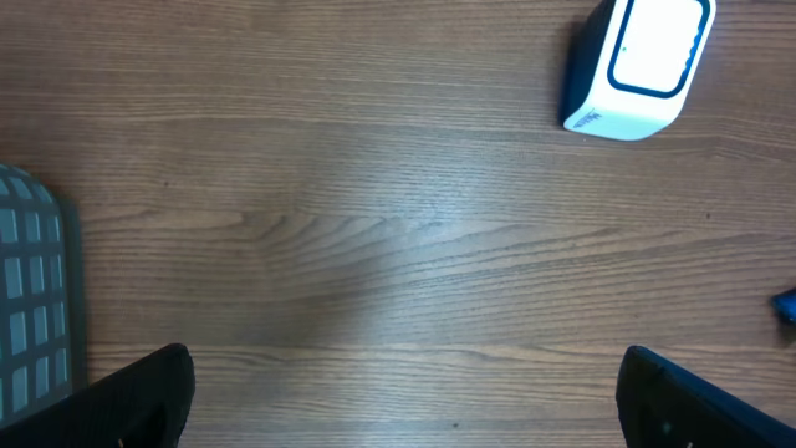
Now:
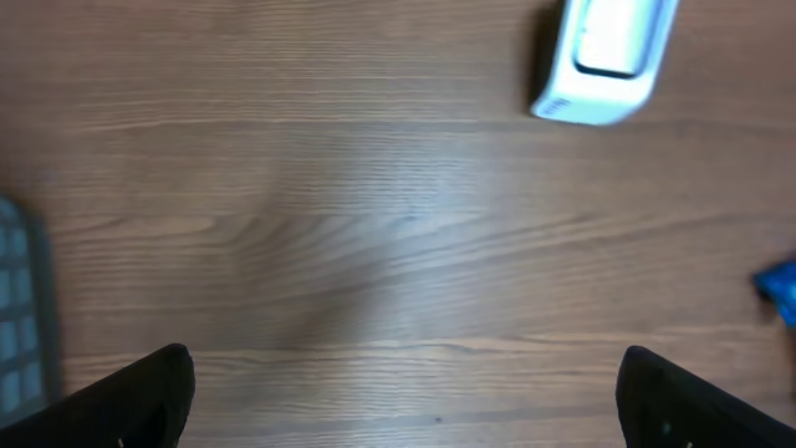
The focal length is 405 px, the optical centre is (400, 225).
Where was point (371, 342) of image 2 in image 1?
[390, 345]
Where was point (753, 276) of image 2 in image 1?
[772, 298]
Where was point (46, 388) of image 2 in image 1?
[72, 376]
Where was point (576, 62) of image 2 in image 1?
[611, 78]
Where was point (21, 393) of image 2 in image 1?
[51, 379]
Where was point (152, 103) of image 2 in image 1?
[188, 97]
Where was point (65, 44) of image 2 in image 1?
[107, 35]
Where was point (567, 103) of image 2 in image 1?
[599, 118]
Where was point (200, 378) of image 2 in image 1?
[219, 373]
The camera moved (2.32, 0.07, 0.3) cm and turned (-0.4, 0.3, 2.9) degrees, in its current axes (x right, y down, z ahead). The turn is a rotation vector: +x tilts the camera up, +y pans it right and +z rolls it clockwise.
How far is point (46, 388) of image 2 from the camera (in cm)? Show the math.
Match in image 1: (72, 376)
Lens distortion: small
With the camera's turn undone = (72, 376) rotated by (0.4, -0.3, -2.9) degrees = (77, 390)
Shift in x = 77 - 46 = 31 px
Pixels from centre = 77 - 400 = -323 px
Depth = (focal length · move right - pixels from centre · move ahead) / shift = (405 · 2.32 - (-323) · 0.3) / 31 = (939.6 - (-96.9)) / 31 = 1036.5 / 31 = 33.4 cm
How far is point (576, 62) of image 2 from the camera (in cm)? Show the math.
Match in image 1: (611, 78)
Lens distortion: small
With the camera's turn undone = (611, 78) rotated by (0.4, -0.3, -2.9) degrees = (601, 65)
Shift in x = 601 - 576 = 25 px
Pixels from centre = 601 - 400 = 201 px
Depth = (focal length · move right - pixels from centre · move ahead) / shift = (405 · 2.32 - 201 · 0.3) / 25 = (939.6 - 60.3) / 25 = 879.3 / 25 = 35.2 cm
